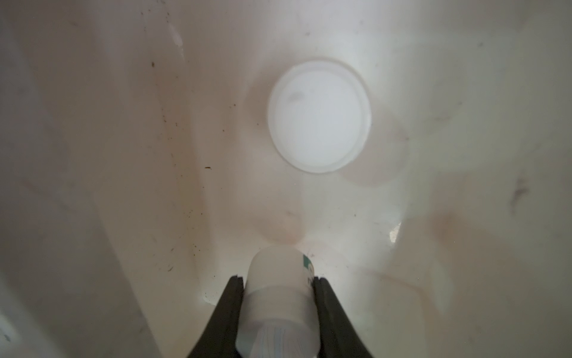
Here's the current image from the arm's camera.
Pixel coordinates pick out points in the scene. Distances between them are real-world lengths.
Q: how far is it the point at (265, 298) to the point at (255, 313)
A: 6 mm
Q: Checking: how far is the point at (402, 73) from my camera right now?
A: 75 mm
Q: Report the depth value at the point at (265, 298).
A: 73 mm
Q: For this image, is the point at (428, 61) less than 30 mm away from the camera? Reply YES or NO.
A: NO
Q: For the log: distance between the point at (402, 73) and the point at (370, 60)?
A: 13 mm
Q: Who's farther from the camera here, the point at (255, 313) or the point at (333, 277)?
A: the point at (333, 277)
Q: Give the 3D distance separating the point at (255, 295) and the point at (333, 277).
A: 71 mm
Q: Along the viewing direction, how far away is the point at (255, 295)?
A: 75 mm
